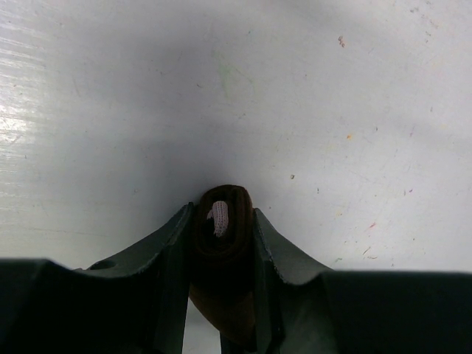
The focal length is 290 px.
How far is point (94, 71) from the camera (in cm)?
10.7
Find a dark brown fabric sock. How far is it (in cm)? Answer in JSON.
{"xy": [220, 261], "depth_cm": 12.3}
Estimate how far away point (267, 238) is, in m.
0.100
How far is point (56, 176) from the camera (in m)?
0.118
